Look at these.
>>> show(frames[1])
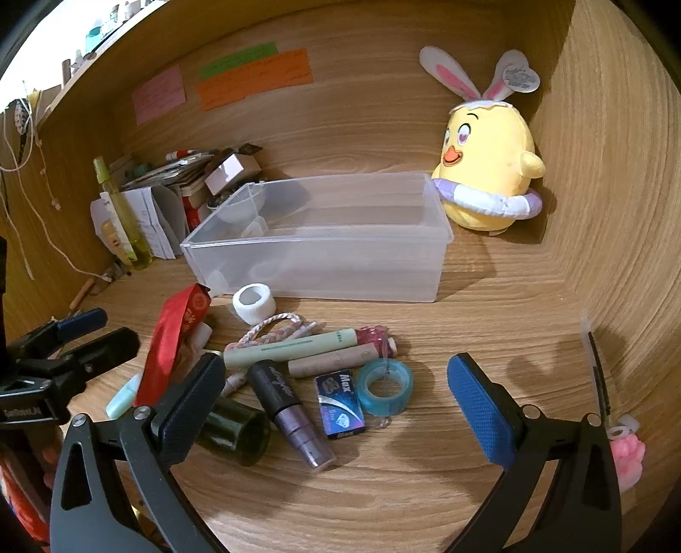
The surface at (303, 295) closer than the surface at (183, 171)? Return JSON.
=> {"value": true}
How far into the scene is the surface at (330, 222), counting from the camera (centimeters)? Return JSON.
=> {"value_cm": 37}
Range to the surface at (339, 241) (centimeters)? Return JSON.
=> {"value_cm": 21}
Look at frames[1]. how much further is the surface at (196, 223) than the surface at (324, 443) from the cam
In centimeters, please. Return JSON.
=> {"value_cm": 25}
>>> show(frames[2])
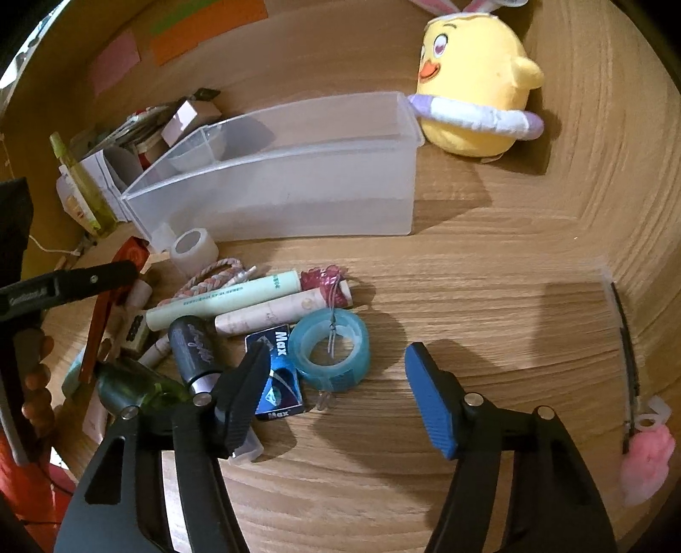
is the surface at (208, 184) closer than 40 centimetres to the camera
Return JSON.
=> {"value": true}
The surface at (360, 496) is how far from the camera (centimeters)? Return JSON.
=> {"value_cm": 9}
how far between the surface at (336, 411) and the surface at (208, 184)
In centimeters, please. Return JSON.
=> {"value_cm": 17}
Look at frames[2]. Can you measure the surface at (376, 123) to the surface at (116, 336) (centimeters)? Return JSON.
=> {"value_cm": 33}
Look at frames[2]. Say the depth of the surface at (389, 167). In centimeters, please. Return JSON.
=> {"value_cm": 14}
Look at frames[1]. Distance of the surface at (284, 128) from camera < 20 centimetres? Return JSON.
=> {"value": false}
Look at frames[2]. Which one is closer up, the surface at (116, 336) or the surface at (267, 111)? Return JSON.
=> {"value": "surface at (116, 336)"}
